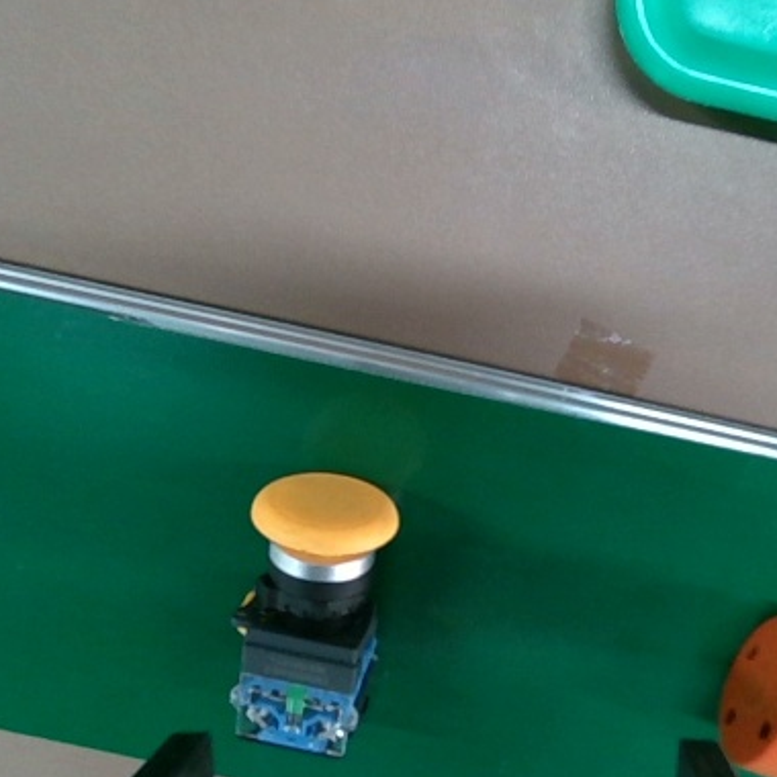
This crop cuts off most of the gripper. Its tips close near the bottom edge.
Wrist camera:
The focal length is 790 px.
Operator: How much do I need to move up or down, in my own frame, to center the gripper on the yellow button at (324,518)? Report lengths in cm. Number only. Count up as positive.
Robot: 4.1
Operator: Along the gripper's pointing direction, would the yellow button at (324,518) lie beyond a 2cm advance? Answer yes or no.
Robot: Yes.
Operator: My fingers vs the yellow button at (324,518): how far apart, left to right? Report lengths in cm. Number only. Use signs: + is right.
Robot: -3.7
